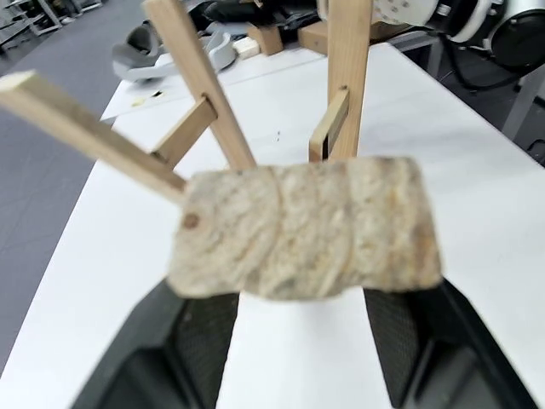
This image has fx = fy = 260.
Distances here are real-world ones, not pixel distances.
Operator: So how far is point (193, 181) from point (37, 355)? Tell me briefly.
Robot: About 40.1 centimetres.
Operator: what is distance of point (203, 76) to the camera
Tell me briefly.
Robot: Depth: 18.1 centimetres.
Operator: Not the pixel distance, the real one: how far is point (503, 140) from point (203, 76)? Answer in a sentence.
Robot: I'd say 39.9 centimetres.
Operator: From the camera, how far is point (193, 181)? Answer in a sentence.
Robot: It's roughly 6.1 centimetres from the lens.
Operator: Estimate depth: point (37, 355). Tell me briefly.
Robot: Looks like 30.0 centimetres.
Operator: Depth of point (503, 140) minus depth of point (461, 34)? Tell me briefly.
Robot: Roughly 11.1 centimetres farther from the camera.
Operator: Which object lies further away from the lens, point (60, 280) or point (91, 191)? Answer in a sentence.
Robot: It would be point (91, 191).
